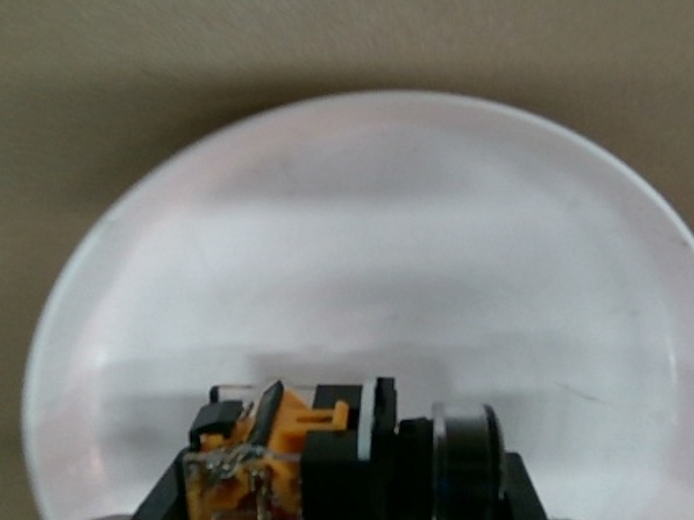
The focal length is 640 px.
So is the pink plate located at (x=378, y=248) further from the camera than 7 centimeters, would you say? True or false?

True

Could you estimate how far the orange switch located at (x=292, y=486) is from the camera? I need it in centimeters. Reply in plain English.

From the viewpoint of this photo, the orange switch located at (x=292, y=486) is 12.6 centimeters away.

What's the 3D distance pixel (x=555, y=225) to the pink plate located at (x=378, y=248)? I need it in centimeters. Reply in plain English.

The 3D distance between pixel (x=555, y=225) and the pink plate located at (x=378, y=248) comes to 4.7 centimeters.

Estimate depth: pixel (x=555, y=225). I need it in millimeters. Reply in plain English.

The camera is separated from pixel (x=555, y=225) by 163 millimeters.

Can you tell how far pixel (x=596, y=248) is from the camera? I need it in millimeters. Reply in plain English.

In this image, the depth of pixel (x=596, y=248) is roughly 165 millimeters.

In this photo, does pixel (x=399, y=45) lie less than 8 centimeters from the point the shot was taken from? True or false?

False

